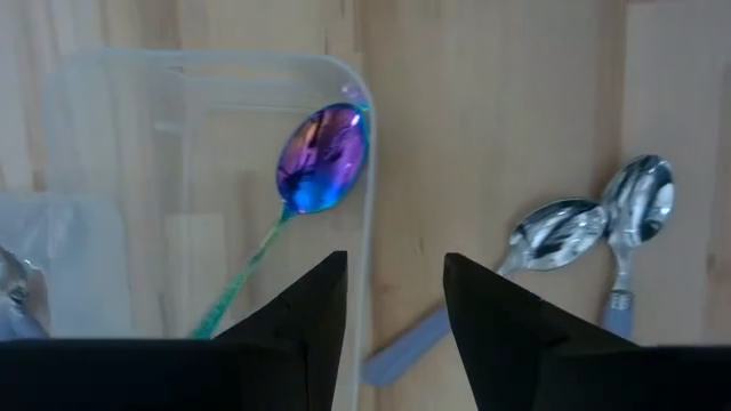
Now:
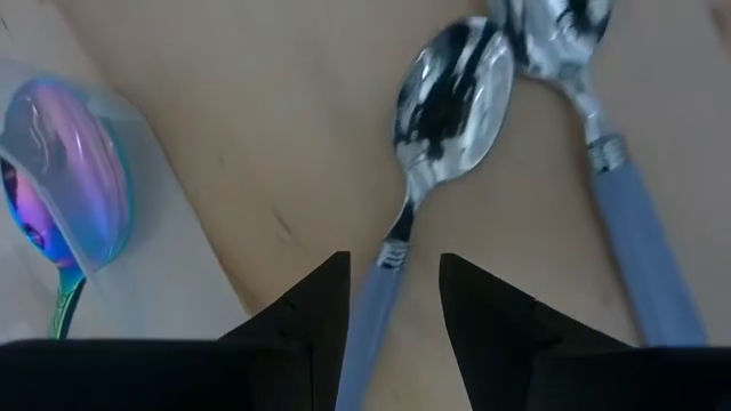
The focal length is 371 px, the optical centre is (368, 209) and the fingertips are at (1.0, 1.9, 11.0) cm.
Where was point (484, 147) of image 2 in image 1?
[562, 263]
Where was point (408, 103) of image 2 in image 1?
[538, 223]
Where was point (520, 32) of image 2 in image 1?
[613, 219]
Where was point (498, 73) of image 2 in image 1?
[592, 234]
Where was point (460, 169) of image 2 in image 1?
[545, 267]
